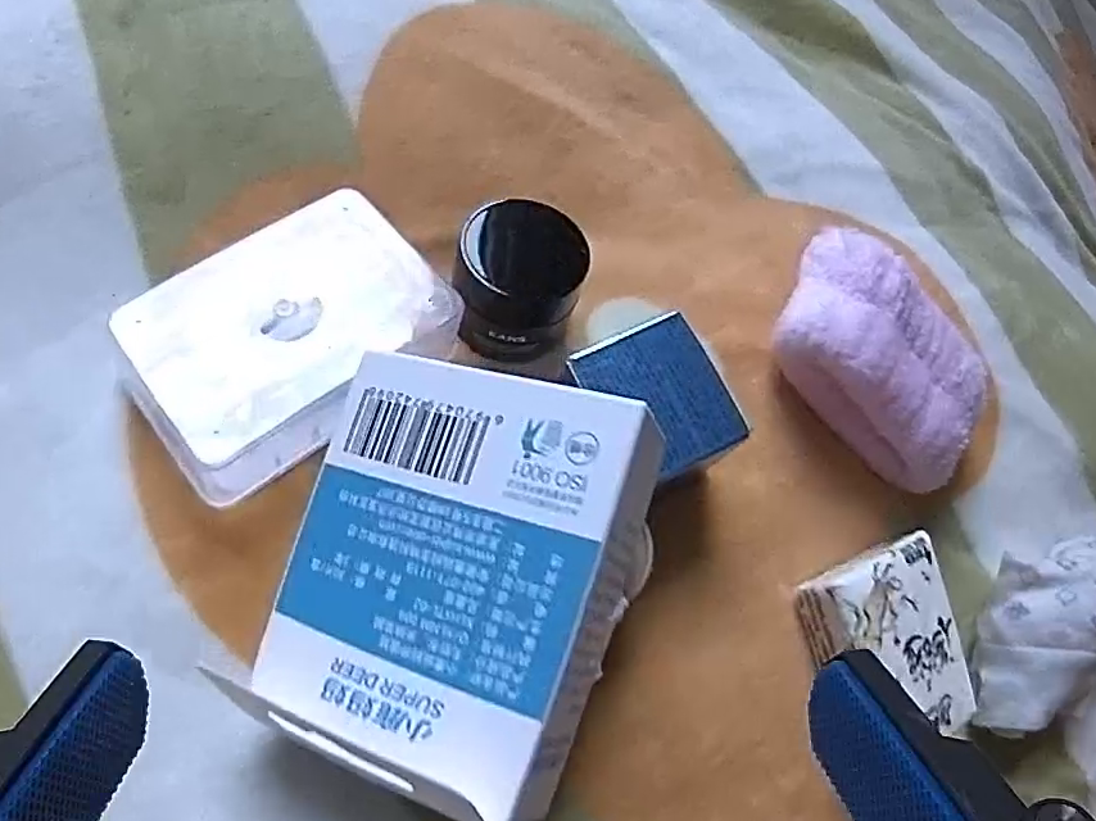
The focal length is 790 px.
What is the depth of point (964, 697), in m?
0.20
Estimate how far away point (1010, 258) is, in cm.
28.4
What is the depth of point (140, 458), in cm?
18.0
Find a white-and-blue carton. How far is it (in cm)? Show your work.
Position in the image: (462, 592)
Edges: (385, 783), (535, 382)
Size in the image = sqrt((535 - 385)^2 + (783 - 382)^2) = 428 px
Actual size ≈ 8.2 cm
Depth = focal length * actual size / size in the image = 790 * 8.2 / 428 = 15.1 cm
